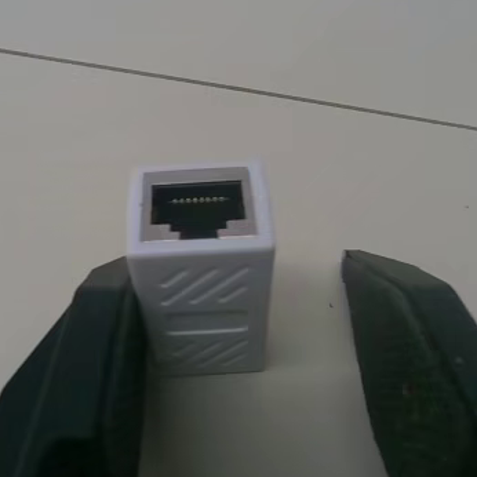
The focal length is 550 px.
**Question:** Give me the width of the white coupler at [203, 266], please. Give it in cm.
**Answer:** Approx. 2.0 cm

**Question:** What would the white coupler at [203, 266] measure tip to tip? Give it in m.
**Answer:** Approx. 0.035 m

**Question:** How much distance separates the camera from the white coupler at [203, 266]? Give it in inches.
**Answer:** Approx. 3.0 in

